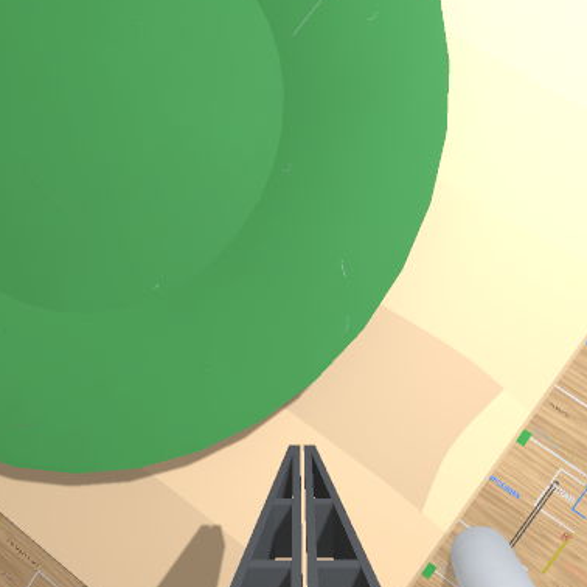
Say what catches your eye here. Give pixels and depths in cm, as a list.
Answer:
- plate [128, 140]: 20.8 cm

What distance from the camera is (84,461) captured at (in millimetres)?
194

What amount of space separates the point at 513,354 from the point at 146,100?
0.531 ft

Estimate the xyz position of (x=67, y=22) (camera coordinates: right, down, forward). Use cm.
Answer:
(-8.9, -10.6, 21.3)

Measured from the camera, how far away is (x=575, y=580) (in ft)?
2.659

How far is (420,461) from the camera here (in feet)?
0.632

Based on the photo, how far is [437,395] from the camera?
7.59 inches

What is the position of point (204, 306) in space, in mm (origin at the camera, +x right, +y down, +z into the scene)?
(-32, 5, 197)

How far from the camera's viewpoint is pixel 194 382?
0.192 metres

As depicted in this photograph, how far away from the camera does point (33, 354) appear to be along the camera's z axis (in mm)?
204

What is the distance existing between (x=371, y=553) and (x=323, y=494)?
0.315 ft

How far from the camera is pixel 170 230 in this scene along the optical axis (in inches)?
8.04

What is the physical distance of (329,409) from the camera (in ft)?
0.648

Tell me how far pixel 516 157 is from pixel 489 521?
774 mm
